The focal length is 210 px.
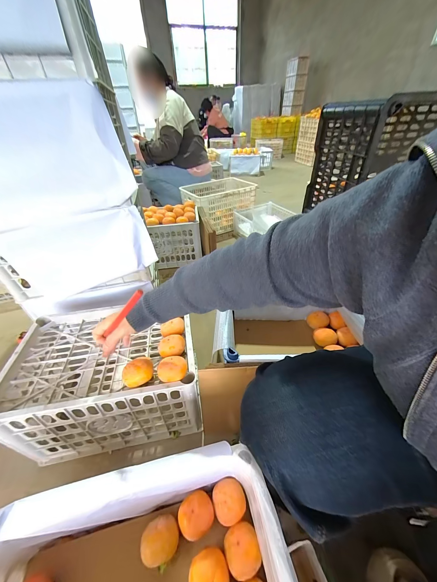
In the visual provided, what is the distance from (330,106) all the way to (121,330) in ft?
2.74

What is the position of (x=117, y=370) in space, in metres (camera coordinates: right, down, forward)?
(-0.232, 0.184, 0.493)

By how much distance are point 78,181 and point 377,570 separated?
100.2 centimetres

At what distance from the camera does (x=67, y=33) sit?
39.9 centimetres

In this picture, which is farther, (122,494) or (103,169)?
(103,169)

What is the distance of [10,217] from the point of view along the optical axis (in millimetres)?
521

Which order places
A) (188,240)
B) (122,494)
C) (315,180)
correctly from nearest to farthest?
(122,494)
(315,180)
(188,240)

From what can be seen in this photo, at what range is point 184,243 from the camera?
123.9 cm

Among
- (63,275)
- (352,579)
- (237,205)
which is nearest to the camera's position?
(352,579)

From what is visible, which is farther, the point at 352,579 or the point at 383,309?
the point at 352,579

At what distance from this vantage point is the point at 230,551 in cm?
33.6

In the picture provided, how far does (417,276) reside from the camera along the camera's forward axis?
14.2 cm

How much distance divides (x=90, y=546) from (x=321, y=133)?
1160 mm

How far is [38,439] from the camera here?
1.557 feet

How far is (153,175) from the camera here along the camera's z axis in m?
1.75

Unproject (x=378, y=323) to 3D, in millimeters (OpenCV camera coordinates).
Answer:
(132, 27, 177)

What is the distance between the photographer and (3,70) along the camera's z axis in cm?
40.6

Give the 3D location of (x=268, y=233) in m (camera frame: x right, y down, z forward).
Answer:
(0.064, -0.074, 0.274)

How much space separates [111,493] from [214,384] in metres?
0.23

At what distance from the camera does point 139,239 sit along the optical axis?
0.65m

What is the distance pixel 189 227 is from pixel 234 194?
0.58 m

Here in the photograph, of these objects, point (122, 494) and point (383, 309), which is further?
point (122, 494)

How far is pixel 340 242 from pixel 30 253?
76.1 centimetres
